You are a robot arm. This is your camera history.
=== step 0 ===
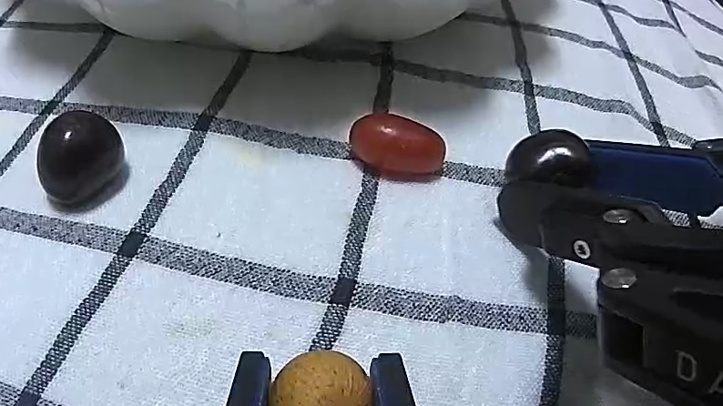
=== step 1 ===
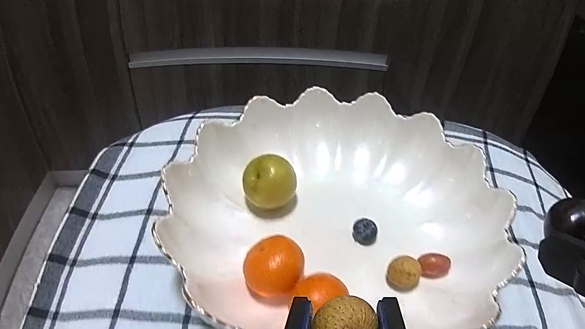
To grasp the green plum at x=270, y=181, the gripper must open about 0.046 m.
